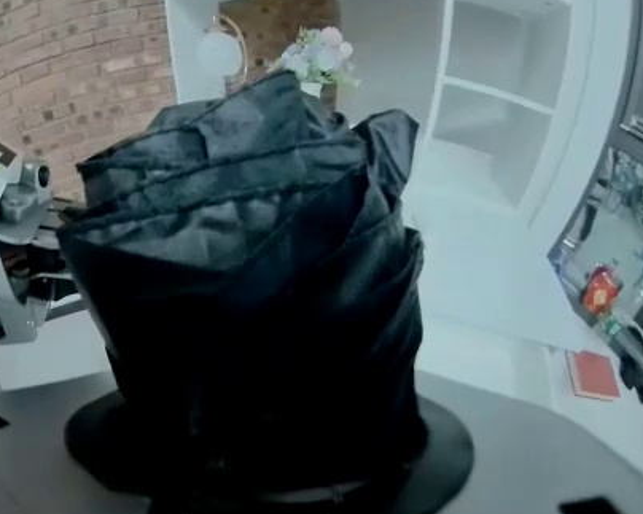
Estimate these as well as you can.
closer one? the spot at <169, 26> / the spot at <449, 137>
Answer:
The spot at <169, 26> is closer to the camera.
How far does the spot at <449, 137> sit from the spot at <300, 51>?
Answer:
Around 50.4 cm.
Find the distance between the spot at <156, 38> and the camera.
Answer:
Maybe 53.7 cm.
